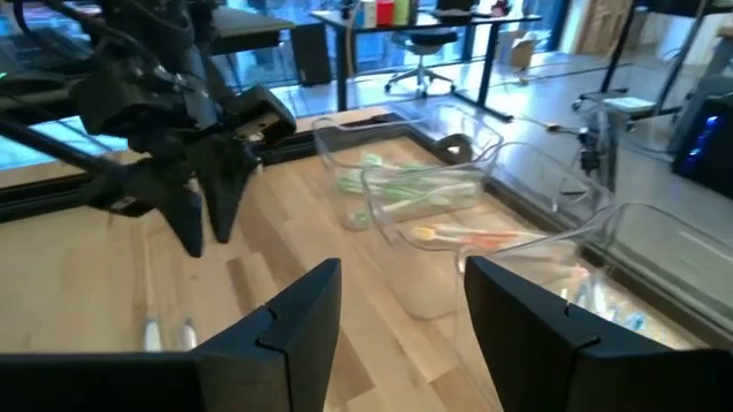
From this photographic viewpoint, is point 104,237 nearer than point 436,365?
No

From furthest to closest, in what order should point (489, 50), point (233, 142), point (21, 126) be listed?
1. point (489, 50)
2. point (21, 126)
3. point (233, 142)

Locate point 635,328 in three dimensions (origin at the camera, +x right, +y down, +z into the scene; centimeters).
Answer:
(27.1, 12.3, 36.5)

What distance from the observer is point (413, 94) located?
3562 millimetres

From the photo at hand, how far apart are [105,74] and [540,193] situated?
20.24 inches

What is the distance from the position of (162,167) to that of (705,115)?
3.010 m

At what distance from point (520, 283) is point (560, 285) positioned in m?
0.405

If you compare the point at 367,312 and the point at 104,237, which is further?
the point at 104,237

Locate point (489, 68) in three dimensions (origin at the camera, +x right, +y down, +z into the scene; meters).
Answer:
(1.056, -1.177, 3.156)

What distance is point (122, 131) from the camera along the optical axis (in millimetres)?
275

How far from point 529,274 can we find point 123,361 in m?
0.471

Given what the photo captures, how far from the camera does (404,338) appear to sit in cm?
37.3

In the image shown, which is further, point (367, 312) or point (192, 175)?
point (367, 312)

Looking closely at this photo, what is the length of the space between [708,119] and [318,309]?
305.2 centimetres

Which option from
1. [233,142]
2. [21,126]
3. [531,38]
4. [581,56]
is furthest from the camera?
[581,56]

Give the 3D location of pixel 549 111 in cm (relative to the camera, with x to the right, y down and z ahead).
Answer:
(160.0, -82.9, 320.7)

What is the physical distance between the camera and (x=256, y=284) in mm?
434

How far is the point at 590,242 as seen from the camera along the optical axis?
1.535 feet

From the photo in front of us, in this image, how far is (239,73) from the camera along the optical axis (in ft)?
11.146

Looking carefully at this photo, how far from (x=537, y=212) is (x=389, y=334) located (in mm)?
297

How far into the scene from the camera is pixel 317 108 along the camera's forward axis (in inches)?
123.68

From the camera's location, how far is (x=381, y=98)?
346.7 centimetres

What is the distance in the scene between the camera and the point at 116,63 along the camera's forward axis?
25.1 cm
